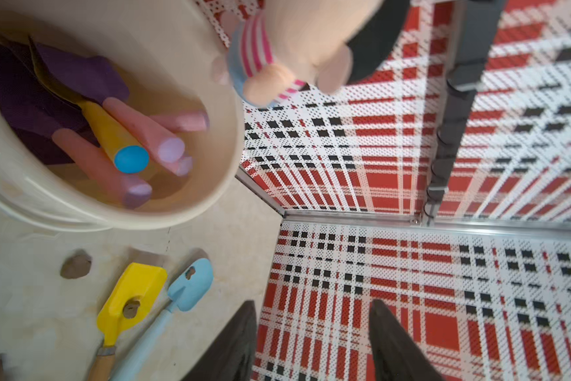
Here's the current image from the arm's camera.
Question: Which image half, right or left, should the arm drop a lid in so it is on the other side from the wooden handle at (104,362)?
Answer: Right

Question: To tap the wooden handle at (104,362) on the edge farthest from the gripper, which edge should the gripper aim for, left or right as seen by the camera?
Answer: Left

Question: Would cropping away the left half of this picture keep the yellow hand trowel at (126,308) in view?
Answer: No

